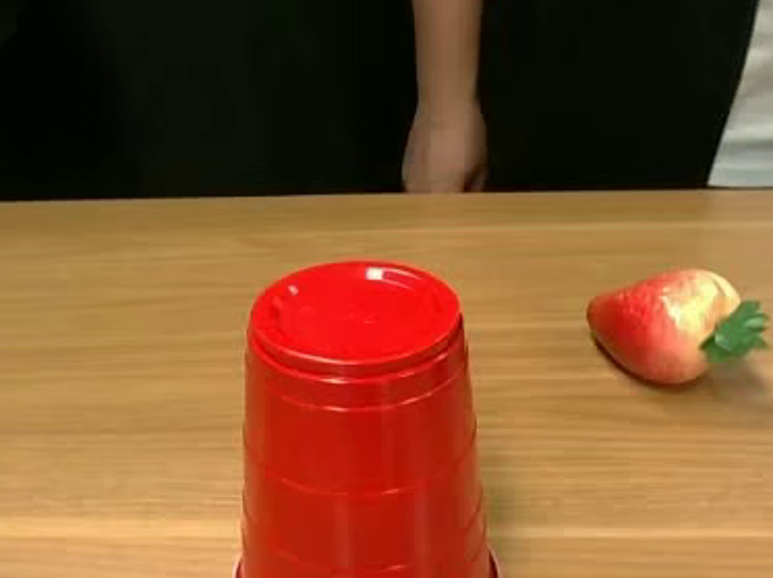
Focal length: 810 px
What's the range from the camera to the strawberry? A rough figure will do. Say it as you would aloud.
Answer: Fourteen inches
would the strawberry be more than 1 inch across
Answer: Yes
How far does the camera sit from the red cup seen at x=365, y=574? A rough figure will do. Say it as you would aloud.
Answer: Nine inches
